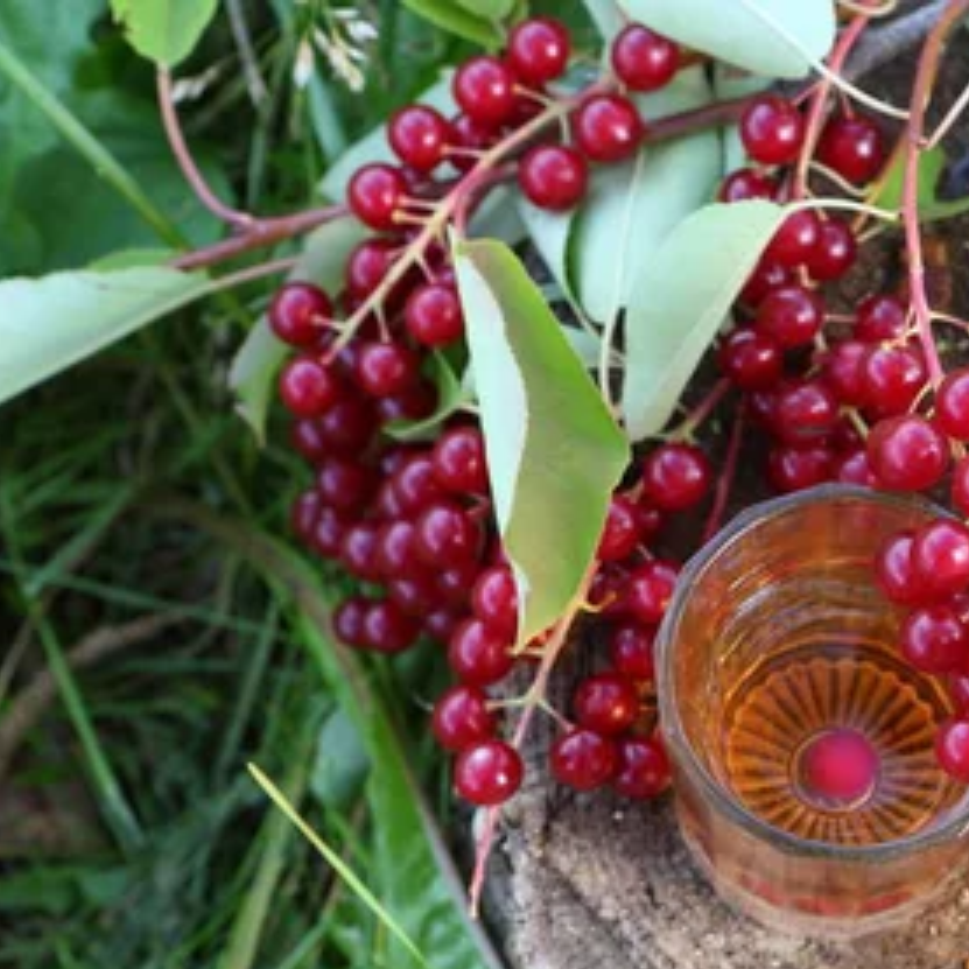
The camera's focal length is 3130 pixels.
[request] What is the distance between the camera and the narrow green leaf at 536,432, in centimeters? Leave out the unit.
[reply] 43.8
